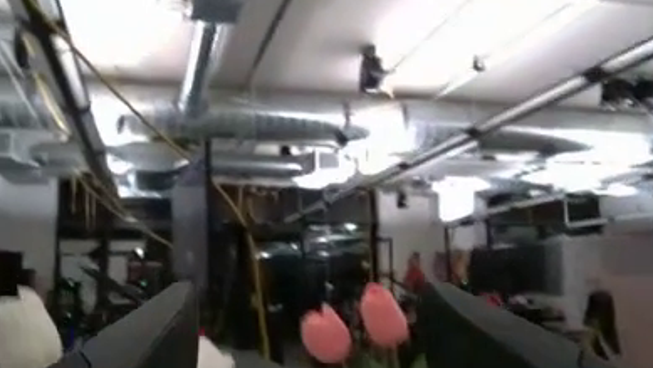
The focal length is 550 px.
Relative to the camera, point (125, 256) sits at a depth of 5.159 metres.
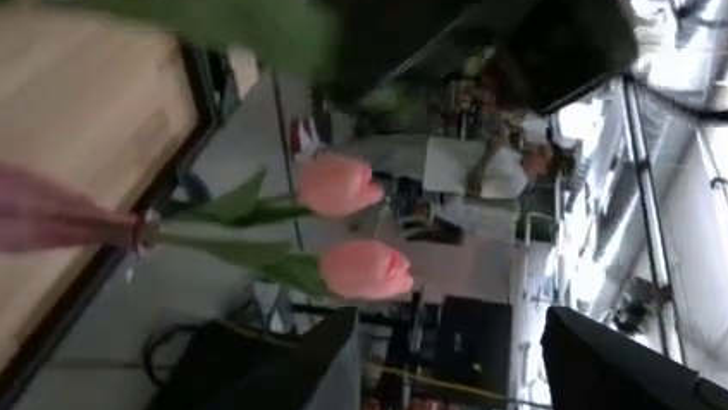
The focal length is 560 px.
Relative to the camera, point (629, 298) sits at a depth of 5.375 metres.
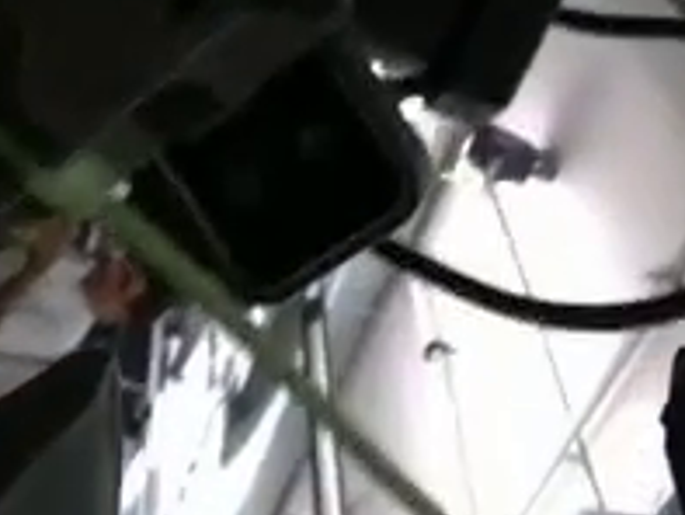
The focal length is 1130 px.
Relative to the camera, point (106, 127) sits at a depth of 0.135 metres.
